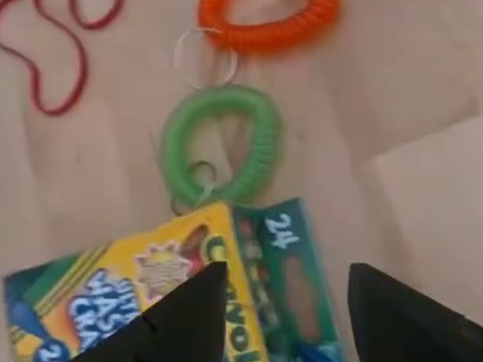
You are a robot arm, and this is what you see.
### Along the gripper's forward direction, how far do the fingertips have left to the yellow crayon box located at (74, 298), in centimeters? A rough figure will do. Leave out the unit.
4

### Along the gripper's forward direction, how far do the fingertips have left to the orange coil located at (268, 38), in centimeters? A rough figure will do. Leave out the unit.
9

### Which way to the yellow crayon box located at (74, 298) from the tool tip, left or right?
left

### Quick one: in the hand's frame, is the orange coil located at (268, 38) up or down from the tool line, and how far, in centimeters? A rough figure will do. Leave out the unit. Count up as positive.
6

